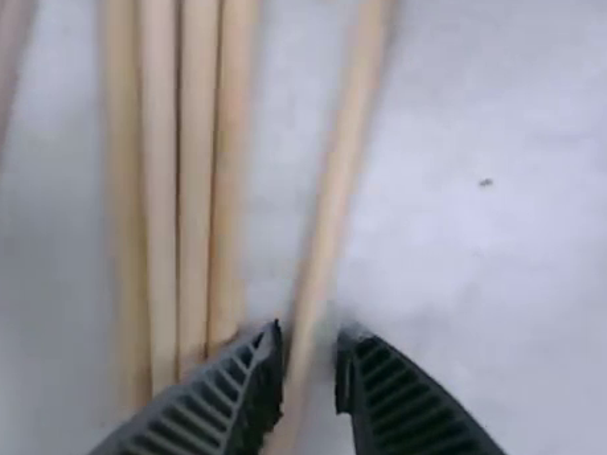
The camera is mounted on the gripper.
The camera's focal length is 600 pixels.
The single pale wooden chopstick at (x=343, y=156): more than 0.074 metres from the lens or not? Yep.
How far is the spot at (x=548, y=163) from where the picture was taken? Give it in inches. I'd estimate 4.5 inches.
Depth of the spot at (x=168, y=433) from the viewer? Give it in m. Roughly 0.096 metres from the viewpoint.
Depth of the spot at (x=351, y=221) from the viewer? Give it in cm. 12.2 centimetres, roughly.
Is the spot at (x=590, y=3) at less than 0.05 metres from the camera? Nope.
